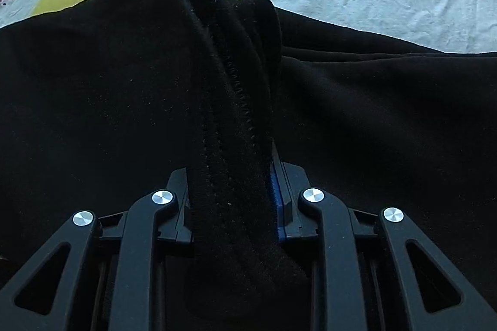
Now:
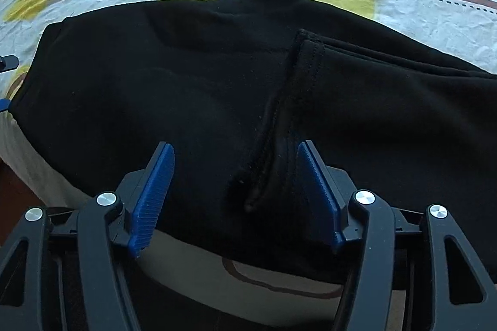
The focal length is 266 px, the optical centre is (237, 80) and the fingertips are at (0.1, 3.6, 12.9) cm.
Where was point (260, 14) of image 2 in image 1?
[111, 17]
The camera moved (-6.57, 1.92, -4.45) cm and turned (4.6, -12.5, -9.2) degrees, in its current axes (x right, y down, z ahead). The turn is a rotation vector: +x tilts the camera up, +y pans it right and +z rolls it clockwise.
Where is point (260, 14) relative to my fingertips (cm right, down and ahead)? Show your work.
Match in image 1: (111, 17)
Lens distortion: too large to triangulate
Depth by eye ~ 23.9 cm
Right of the camera ~ 2.2 cm
Down from the camera ~ -6.1 cm
From the fingertips = (right, down, depth) - fingertips = (2.2, -6.1, 23.9) - (0.1, 3.6, 12.9) = (2.1, -9.7, 11.0) cm
Would closing now pinch that exact spot? no
